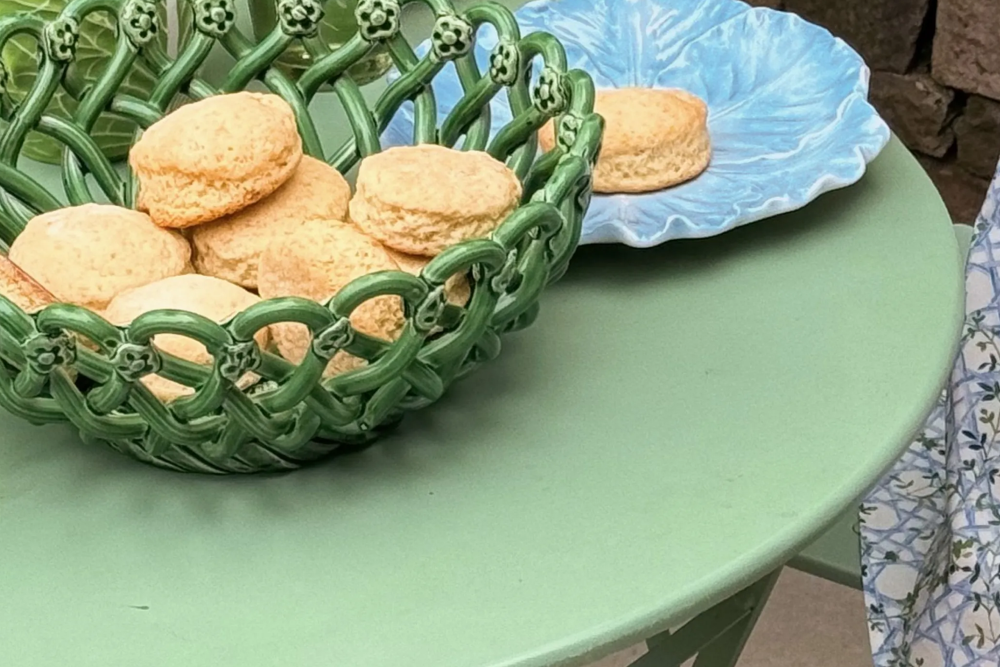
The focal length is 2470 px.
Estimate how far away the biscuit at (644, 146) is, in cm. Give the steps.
Endpoints: (599, 147), (711, 146)
Real size ≈ 6.3 cm
Size in pixels = √((711 - 599)² + (147 - 146)²) = 112 px
Depth = focal length × real size / size in pixels = 2470 × 6.3 / 112 = 138.9 cm
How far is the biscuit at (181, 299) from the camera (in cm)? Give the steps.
Endpoints: (234, 284), (153, 394)
Real size ≈ 6.5 cm
Size in pixels = √((234 - 153)² + (394 - 284)²) = 137 px
Depth = focal length × real size / size in pixels = 2470 × 6.5 / 137 = 117.2 cm
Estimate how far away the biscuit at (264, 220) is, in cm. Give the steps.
Endpoints: (202, 272), (346, 179)
Real size ≈ 8.6 cm
Size in pixels = √((346 - 202)² + (272 - 179)²) = 171 px
Depth = focal length × real size / size in pixels = 2470 × 8.6 / 171 = 124.2 cm
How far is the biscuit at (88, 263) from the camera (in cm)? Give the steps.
Endpoints: (9, 251), (190, 267)
Real size ≈ 8.8 cm
Size in pixels = √((190 - 9)² + (267 - 251)²) = 182 px
Depth = focal length × real size / size in pixels = 2470 × 8.8 / 182 = 119.4 cm
